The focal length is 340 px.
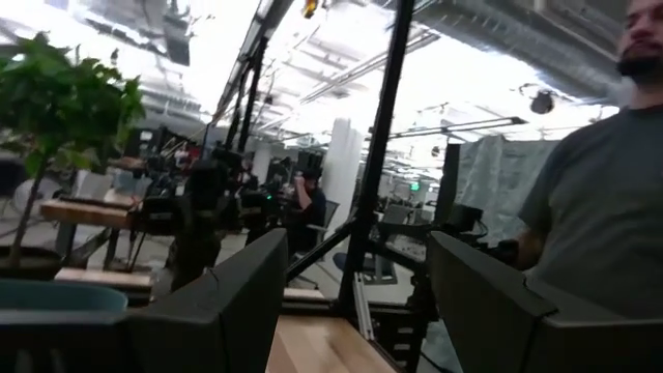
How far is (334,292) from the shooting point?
874 millimetres

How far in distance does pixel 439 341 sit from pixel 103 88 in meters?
2.98

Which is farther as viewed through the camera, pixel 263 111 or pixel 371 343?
pixel 263 111

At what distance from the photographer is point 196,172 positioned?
0.55m

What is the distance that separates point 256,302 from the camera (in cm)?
7.2

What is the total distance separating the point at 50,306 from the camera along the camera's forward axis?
36.5cm

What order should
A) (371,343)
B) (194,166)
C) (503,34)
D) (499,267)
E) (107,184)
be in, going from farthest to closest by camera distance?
(503,34)
(107,184)
(371,343)
(194,166)
(499,267)

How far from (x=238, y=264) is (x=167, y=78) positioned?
5.33m

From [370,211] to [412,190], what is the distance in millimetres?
4174

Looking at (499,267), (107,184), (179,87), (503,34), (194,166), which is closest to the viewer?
(499,267)

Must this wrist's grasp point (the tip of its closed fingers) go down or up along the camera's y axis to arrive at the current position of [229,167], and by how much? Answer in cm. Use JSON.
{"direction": "up", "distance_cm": 6.0}

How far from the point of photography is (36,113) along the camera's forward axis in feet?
1.54

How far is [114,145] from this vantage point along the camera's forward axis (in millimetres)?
573

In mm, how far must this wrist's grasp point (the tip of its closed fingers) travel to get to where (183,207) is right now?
484

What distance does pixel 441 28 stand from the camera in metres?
3.02

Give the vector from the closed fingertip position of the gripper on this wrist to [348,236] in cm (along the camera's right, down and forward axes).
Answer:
(2.5, 9.6, 71.5)

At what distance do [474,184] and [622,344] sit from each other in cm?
282.6

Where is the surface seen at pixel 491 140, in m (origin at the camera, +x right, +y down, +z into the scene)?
(1.243, -0.391, 2.640)

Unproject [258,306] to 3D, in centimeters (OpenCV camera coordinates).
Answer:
(-1.7, 2.6, 7.4)

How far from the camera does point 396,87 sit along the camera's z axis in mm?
795

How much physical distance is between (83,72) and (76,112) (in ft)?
0.20

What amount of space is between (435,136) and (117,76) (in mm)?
4688

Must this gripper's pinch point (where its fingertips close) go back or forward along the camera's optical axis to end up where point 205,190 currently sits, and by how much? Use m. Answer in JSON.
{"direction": "forward", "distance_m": 0.451}

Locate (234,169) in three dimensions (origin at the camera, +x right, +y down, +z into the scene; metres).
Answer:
(-0.183, -0.038, 0.616)

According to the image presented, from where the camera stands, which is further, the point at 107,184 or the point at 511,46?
the point at 511,46

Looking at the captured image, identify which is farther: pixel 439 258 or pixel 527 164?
pixel 527 164

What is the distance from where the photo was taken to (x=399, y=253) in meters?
0.97
